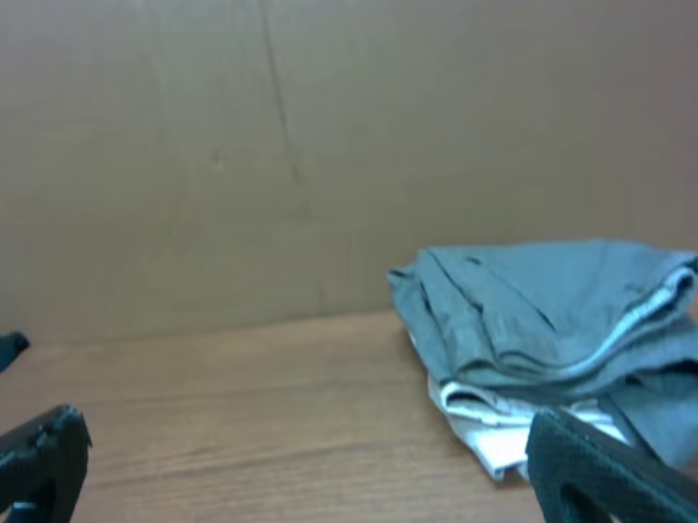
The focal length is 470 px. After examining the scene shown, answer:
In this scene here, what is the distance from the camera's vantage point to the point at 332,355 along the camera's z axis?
1.972 ft

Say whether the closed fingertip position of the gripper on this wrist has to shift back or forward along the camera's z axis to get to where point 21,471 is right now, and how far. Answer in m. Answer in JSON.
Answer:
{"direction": "back", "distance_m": 0.025}

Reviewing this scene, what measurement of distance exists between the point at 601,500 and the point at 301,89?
1.854ft

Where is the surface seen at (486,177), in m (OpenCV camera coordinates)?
(0.172, -0.106, 0.613)

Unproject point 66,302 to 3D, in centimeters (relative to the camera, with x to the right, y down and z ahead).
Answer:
(-45.0, 6.6, 71.0)

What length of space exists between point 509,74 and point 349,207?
24.6 centimetres

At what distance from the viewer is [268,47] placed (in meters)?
0.56

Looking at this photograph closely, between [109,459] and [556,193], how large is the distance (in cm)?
60.8

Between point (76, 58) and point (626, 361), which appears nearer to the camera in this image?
point (626, 361)

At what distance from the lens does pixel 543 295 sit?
19.25 inches

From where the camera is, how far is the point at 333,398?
1.704 ft

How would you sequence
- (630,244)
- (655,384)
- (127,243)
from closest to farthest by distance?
(655,384) < (630,244) < (127,243)

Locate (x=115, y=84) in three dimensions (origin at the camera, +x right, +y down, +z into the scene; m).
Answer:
(-0.298, -0.226, 0.574)

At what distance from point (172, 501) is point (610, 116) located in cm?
62.9

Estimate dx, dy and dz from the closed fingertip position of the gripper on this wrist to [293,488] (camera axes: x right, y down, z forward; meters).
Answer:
(-0.041, 0.166, 0.316)

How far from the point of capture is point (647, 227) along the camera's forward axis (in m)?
0.63

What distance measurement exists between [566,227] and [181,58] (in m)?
0.53

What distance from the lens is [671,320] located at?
0.38 m

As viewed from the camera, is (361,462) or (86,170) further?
(86,170)

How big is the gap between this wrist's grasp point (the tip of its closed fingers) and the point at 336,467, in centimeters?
36.6

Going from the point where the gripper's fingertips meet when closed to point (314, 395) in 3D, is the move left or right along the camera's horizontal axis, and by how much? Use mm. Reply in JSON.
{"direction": "left", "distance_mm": 30}

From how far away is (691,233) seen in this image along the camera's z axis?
2.074 feet

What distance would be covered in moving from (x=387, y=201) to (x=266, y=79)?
21.7cm

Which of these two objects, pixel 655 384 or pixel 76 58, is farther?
pixel 76 58

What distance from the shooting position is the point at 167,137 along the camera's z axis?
600 millimetres

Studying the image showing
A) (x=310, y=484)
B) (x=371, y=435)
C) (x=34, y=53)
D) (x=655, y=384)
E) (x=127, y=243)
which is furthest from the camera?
(x=127, y=243)

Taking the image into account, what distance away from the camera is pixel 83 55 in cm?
56.1
